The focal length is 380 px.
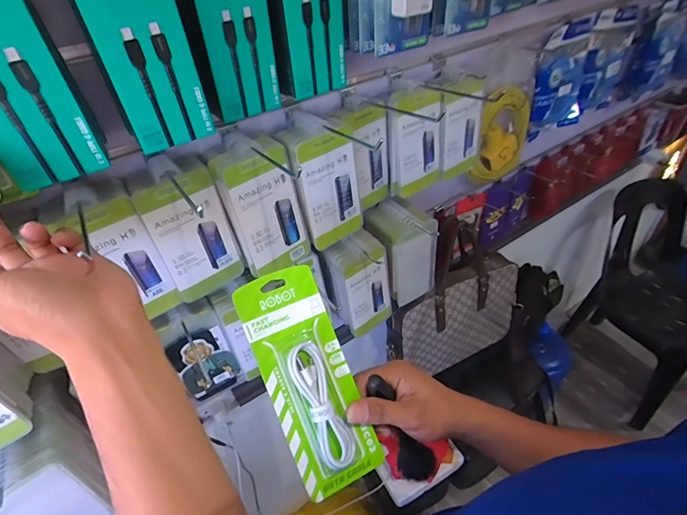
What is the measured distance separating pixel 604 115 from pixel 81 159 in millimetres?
1229

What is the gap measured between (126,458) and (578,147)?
1143 mm

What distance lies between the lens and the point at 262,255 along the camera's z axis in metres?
0.507

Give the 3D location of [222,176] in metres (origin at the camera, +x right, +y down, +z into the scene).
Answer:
(-0.139, -0.093, 0.437)

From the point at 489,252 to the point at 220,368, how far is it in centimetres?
74.4

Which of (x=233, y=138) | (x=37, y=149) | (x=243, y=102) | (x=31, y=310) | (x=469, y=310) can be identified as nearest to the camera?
(x=31, y=310)

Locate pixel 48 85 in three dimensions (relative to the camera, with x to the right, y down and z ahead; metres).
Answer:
(-0.226, -0.132, 0.291)

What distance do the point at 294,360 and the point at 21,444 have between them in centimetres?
33.6

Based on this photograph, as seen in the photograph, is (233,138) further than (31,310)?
Yes

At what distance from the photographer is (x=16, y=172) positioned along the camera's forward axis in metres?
0.311

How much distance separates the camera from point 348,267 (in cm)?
60.0

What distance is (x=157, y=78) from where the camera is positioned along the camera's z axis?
0.331m

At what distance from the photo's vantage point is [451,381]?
1.060 meters

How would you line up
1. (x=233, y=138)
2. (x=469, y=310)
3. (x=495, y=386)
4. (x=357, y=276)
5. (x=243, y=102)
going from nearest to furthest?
(x=243, y=102) < (x=233, y=138) < (x=357, y=276) < (x=469, y=310) < (x=495, y=386)

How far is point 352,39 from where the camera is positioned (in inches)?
17.98

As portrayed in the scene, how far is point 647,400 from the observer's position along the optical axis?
1.292 metres

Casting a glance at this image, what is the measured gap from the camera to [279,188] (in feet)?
1.606

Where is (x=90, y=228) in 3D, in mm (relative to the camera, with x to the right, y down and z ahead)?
(-267, -31, 400)

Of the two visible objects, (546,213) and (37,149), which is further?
(546,213)

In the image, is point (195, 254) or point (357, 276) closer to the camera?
point (195, 254)

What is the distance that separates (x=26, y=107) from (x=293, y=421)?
0.335 metres

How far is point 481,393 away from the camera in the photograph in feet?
3.489

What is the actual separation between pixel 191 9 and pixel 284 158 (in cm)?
18.1
